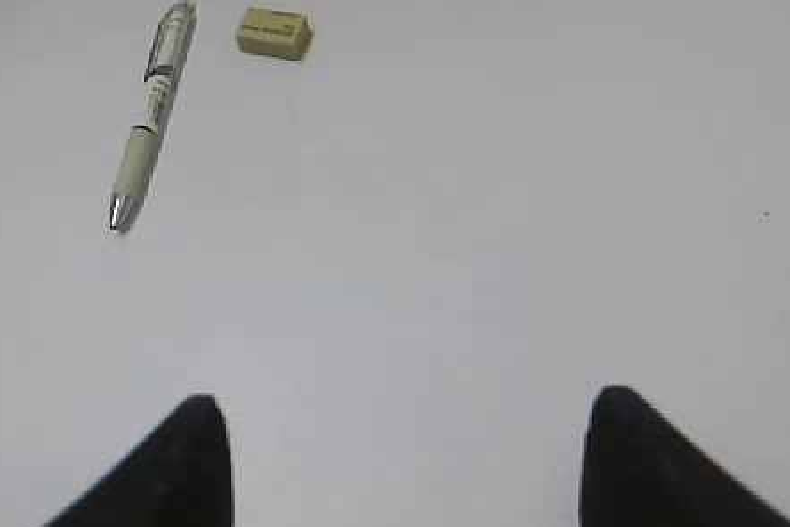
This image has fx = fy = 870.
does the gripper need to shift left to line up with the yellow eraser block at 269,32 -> yes
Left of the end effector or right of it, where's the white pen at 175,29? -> left
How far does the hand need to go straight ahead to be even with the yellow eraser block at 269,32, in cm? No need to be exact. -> approx. 35 centimetres
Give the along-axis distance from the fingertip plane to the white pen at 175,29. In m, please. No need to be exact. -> approx. 0.36 metres
